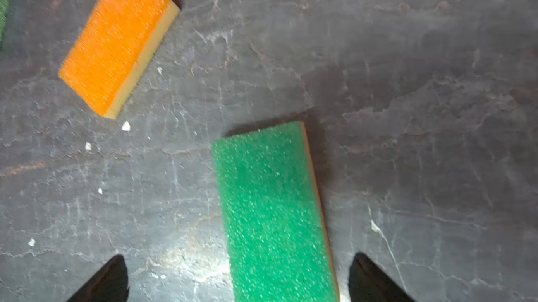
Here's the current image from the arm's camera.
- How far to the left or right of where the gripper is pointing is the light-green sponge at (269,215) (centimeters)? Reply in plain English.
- My estimate is 2.6 centimetres to the right.
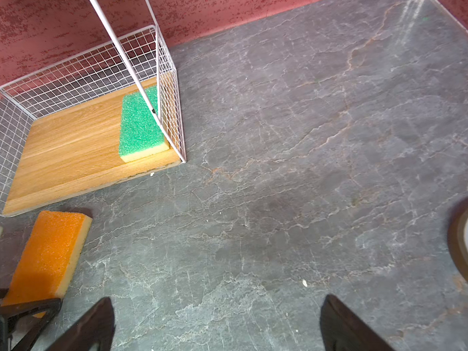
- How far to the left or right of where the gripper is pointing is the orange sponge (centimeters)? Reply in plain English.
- My estimate is 20.2 centimetres to the left.
